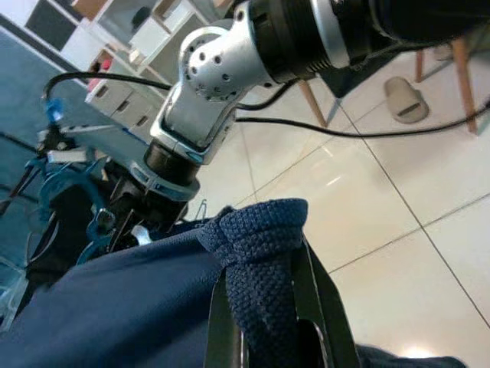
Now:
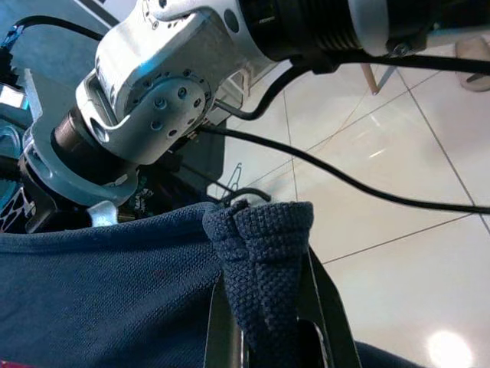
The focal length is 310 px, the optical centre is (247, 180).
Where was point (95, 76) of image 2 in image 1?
moved
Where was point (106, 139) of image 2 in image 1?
moved
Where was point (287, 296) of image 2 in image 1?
on the gripper
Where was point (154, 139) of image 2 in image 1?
moved
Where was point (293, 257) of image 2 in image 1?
on the gripper
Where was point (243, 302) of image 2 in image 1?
on the gripper
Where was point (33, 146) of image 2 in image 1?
moved
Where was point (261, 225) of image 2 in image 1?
moved
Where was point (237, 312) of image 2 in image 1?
on the gripper
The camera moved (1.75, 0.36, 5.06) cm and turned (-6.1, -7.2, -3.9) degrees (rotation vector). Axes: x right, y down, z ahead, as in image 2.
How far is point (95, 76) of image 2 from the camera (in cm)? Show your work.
In image 1: it moved, so can't triangulate
Depth by eye ≈ 17.6 cm
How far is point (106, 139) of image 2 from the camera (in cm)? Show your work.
In image 1: it moved, so can't triangulate
Depth by eye ≈ 17.7 cm
